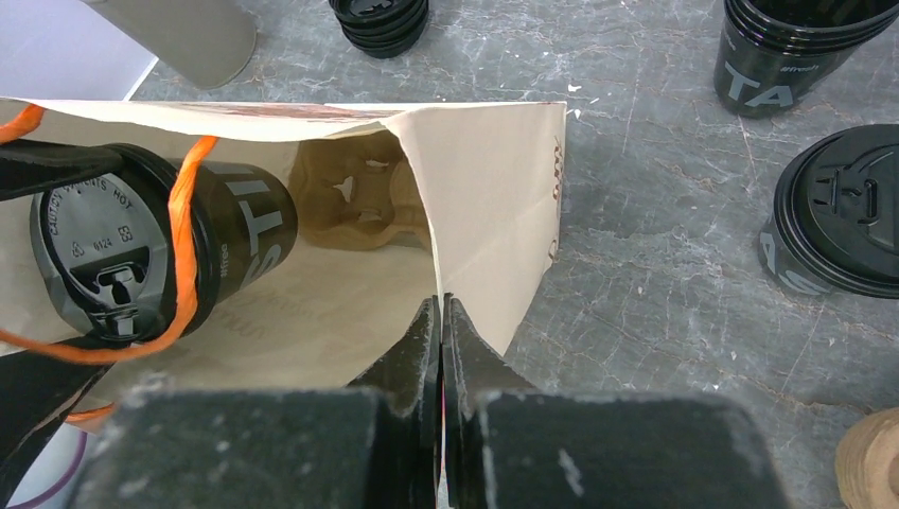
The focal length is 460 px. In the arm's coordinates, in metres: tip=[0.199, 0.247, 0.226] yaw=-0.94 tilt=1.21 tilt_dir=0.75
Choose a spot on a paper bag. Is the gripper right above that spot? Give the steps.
Paper bag: at (488, 180)
Where the gripper would land: (532, 360)
Error right in the image ≈ 0.015 m (as if seen from straight overhead; perspective puts the point's pixel left of the landing spot)
Error up in the image ≈ 0.047 m
Image right, in the arm's axes = (cos(yaw), sin(yaw)) = (cos(-0.94), sin(-0.94)) = (0.590, -0.808)
Image up, in the arm's axes = (-sin(yaw), cos(yaw)) = (0.808, 0.590)
Move = error right · image right + error up · image up = 0.015 · (0.590, -0.808) + 0.047 · (0.808, 0.590) = (0.047, 0.016) m
New position = tip + move = (0.199, 0.247) + (0.047, 0.016) = (0.246, 0.263) m
Length of the move = √(0.047² + 0.016²) = 0.050 m
Lined up (within 0.02 m)? 0.050 ≥ 0.02, so no
